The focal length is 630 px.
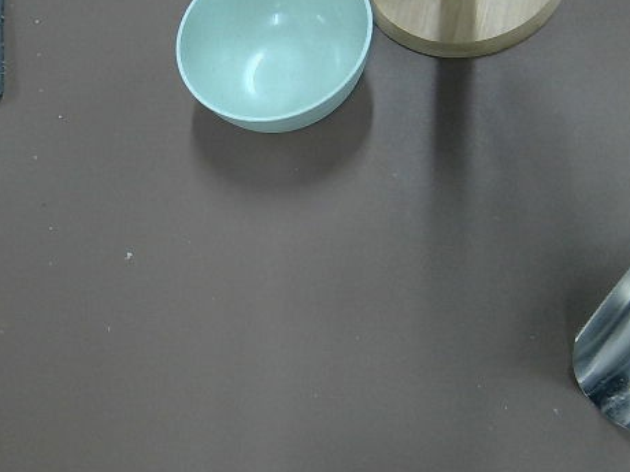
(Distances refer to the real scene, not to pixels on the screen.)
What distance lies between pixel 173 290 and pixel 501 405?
0.22 metres

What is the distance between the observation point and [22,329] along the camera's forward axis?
44.8cm

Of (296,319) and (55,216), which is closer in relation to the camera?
(296,319)

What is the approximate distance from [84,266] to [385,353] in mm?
224

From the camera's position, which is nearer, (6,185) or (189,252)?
(189,252)

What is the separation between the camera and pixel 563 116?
1.381 feet

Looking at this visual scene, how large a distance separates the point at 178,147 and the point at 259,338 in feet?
0.52

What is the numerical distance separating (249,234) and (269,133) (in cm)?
7.8

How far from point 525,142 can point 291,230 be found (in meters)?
0.17

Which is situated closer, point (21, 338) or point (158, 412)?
point (158, 412)

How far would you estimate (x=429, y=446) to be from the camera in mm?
375

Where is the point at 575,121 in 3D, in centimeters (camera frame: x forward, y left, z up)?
(41.8, -17.1, 7.6)

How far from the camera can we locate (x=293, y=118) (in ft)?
1.32

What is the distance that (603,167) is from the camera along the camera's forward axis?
0.41 metres

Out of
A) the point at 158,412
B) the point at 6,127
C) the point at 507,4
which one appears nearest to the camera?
the point at 158,412

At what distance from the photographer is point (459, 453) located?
1.217ft

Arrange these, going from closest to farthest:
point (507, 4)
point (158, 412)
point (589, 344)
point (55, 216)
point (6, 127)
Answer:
point (589, 344) < point (158, 412) < point (507, 4) < point (55, 216) < point (6, 127)

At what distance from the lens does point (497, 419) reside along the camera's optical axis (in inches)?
14.68

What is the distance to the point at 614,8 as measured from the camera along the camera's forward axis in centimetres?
43.7

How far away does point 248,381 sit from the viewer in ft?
1.33

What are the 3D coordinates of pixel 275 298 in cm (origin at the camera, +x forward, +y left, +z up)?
(42.0, 2.6, -4.2)

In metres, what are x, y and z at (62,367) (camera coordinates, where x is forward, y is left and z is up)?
(0.433, 0.173, -0.090)

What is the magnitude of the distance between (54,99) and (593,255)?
1.364 ft
